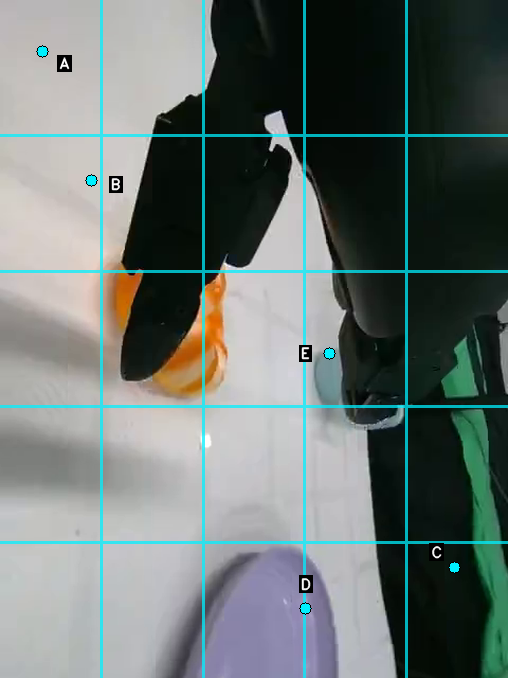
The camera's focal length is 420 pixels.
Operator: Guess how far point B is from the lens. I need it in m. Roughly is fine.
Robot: Around 0.27 m.
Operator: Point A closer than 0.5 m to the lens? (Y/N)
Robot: Y.
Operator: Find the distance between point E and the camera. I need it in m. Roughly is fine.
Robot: Around 0.51 m.
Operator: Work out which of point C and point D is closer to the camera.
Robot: Point D.
